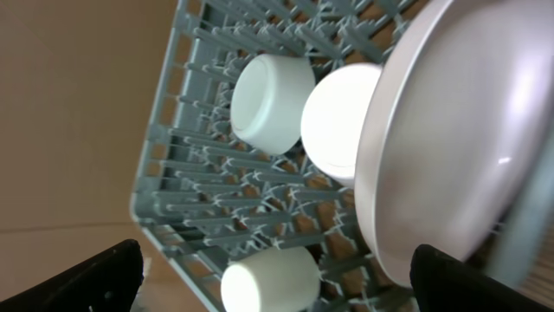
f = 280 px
1. What's the camera depth reading for the point at [335, 31]?
A. 20.2 cm B. 57.3 cm C. 12.0 cm D. 34.0 cm
D
2. quick q: the point at [99, 176] under 30 cm from the cam?
A. Yes B. No
B
3. I'm trying to tell which is farther from the camera, the point at [96, 217] or the point at [441, 224].
A. the point at [441, 224] B. the point at [96, 217]
B
4. depth check: the point at [14, 132] vs the point at [287, 172], which is farther
A. the point at [14, 132] B. the point at [287, 172]
A
5. Would you say the point at [296, 207] lies more than 20 cm from where the camera is?
A. No B. Yes
B
